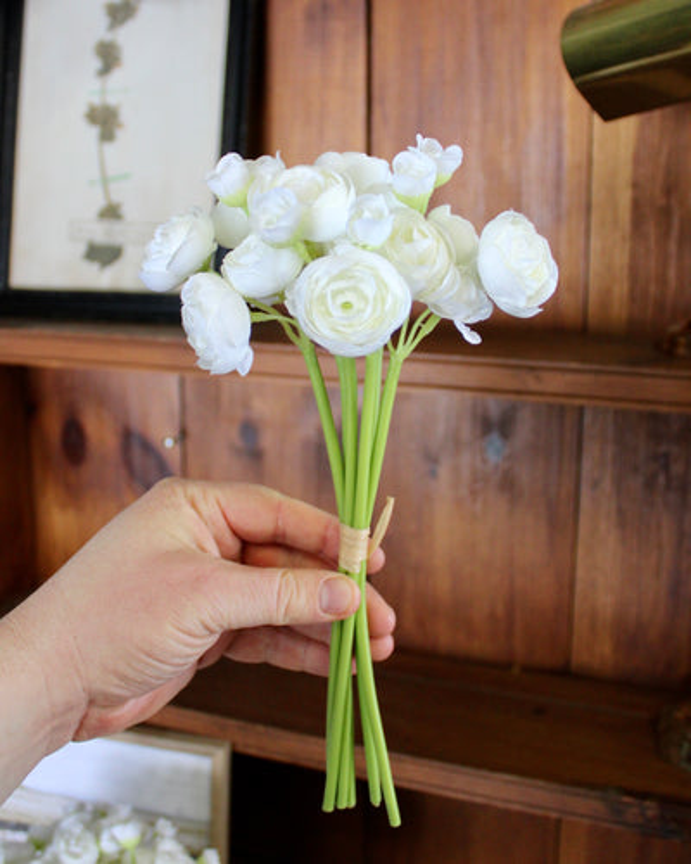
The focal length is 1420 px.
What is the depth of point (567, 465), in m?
0.803
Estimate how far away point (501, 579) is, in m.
0.837
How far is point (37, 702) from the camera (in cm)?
61.1
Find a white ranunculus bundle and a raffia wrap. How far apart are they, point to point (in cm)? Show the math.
White ranunculus bundle: at (344, 306), depth ≈ 50.7 cm
Raffia wrap: at (361, 541), depth ≈ 58.1 cm
Difference across the image ≈ 9.0 cm
Depth difference = 58.1 − 50.7 = 7.4 cm
Straight-line distance = √(difference across the image² + depth difference²) = √(9.0² + 7.4²) = 11.7 cm
